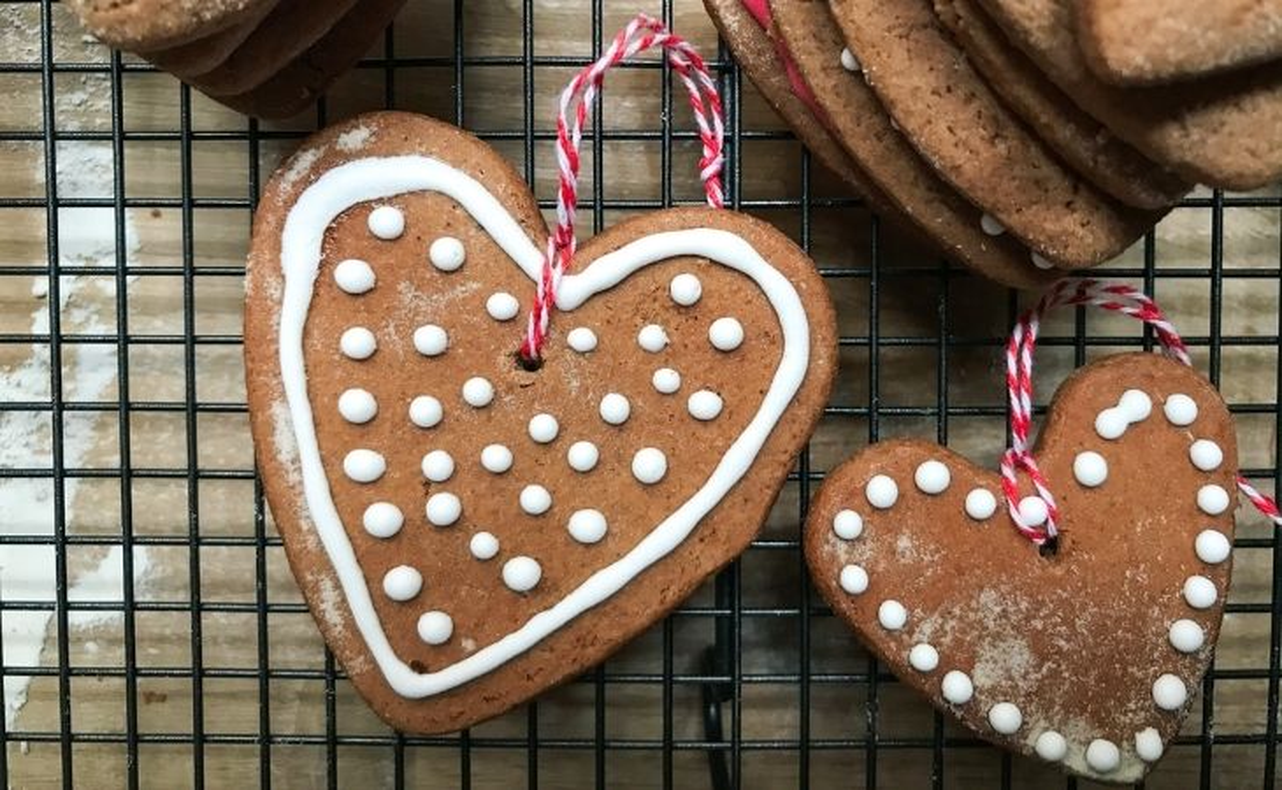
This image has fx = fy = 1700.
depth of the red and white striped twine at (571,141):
11 in
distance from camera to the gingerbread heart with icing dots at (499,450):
10 in
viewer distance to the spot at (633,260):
10 in
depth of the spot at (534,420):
10 in
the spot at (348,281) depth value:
10 in
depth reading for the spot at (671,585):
10 in
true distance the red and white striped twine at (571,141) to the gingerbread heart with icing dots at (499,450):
2 in
